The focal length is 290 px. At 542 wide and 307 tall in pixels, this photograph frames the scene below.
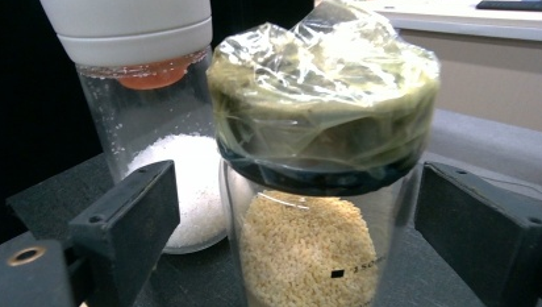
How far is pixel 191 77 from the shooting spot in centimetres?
11.3

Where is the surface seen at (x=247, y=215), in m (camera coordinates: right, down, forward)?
(-0.006, 0.017, 0.077)

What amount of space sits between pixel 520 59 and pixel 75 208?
1.500 metres

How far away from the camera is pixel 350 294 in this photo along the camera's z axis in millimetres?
81

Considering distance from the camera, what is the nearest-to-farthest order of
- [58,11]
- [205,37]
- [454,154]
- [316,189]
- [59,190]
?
[316,189]
[58,11]
[205,37]
[59,190]
[454,154]

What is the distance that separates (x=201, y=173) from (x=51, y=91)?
813mm

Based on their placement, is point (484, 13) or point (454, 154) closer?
point (484, 13)

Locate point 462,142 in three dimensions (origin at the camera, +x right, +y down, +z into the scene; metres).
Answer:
(1.111, -0.061, 1.650)

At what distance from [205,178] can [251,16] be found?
122.0cm

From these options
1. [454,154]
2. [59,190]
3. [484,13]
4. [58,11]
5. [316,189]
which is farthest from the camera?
[454,154]

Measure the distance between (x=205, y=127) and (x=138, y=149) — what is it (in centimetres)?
2.9

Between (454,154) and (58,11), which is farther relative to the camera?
(454,154)

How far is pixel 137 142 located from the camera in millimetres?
117

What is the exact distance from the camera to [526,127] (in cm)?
119.0

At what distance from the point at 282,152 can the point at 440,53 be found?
151.1cm

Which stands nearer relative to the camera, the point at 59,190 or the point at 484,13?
the point at 59,190

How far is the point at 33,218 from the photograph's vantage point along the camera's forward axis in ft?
0.597

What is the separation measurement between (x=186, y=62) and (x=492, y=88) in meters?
1.497

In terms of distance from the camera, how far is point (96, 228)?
6.1 centimetres

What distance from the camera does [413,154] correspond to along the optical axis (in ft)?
0.209

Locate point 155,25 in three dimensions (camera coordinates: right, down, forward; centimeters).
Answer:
(-3.8, -4.2, 9.4)

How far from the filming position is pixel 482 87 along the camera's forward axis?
1.235 meters

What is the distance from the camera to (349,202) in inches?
2.49
